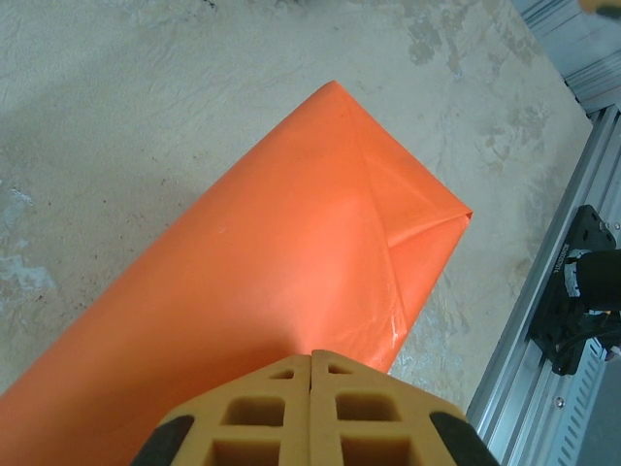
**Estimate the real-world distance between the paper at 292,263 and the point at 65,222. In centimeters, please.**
17.2 cm

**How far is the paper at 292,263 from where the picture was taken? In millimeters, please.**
95 mm

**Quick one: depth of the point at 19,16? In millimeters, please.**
215 mm

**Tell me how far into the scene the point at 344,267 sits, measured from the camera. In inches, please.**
4.0 in

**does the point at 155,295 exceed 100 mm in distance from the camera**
nope

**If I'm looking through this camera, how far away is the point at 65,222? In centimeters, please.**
20.7 cm

